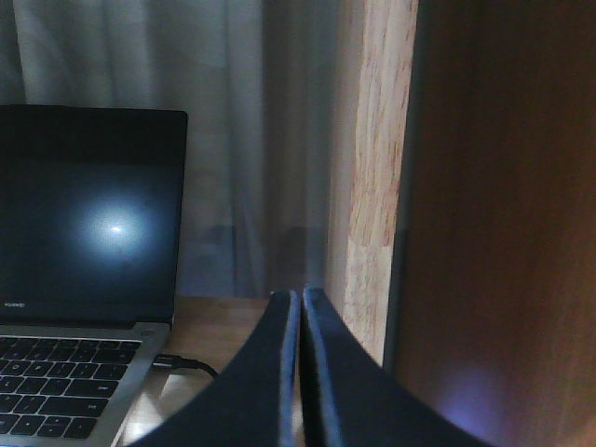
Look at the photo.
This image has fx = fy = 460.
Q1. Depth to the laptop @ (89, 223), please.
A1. Approximately 19.1 in.

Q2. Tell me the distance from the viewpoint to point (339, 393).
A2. Approximately 2.9 in.

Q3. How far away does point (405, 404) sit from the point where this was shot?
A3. Approximately 2.7 in.

